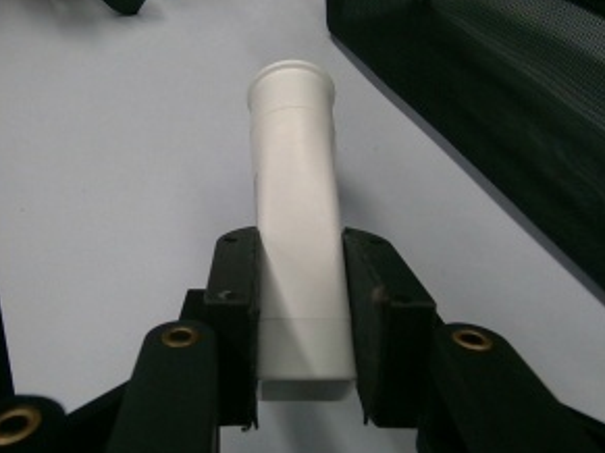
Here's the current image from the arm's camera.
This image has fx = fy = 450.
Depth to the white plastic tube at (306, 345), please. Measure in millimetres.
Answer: That's 84mm.
